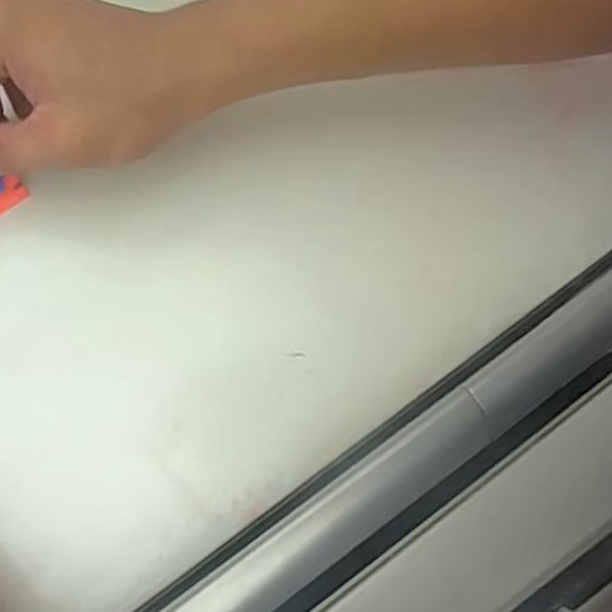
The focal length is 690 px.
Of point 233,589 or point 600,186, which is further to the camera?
point 600,186

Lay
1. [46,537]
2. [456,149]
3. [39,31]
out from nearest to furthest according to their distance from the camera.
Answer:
[39,31]
[46,537]
[456,149]

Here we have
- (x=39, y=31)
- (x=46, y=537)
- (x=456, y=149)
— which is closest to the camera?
(x=39, y=31)

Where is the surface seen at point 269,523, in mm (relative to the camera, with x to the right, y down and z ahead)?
(-18, 102, 315)

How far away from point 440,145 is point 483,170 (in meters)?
0.028

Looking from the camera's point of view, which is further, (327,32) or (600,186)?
(600,186)

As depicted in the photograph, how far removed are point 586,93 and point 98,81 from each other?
0.924 feet

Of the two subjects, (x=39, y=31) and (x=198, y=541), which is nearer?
(x=39, y=31)

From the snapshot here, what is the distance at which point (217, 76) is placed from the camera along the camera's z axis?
306mm

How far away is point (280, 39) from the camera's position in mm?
304

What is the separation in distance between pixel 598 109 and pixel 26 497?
38.3cm

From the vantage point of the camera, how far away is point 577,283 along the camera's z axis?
15.83 inches

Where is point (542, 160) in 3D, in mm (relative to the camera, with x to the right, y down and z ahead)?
(131, -80, 415)

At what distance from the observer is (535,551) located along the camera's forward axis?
0.412 metres

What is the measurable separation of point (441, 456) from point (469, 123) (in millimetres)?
192

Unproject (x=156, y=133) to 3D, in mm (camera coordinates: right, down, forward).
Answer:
(-68, -76, 310)

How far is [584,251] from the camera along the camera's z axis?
412 millimetres

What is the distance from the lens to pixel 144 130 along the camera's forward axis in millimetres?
307

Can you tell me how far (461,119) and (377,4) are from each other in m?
0.122

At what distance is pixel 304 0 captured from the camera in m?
0.303

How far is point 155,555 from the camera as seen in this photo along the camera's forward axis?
0.332 m

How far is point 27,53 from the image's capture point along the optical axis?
11.23 inches

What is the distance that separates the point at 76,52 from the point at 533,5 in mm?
188
